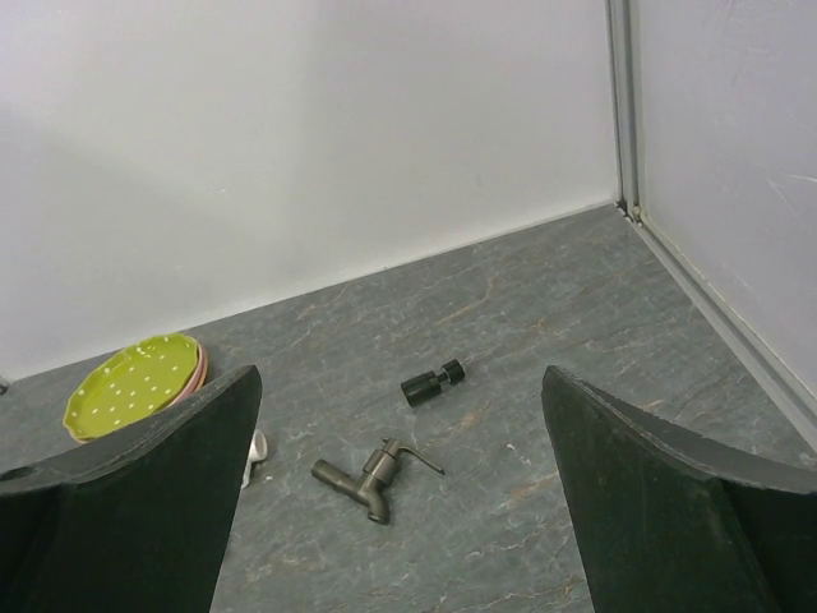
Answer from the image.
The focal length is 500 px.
Query: Estimate how far the faucet sits to the left or right of the gripper tips. Reply in plain English.
Result: Should be 2.2 cm to the left.
Query: Approach-axis distance from fingertips to the faucet, please. Reply in plain English.
Result: 11.4 cm forward.
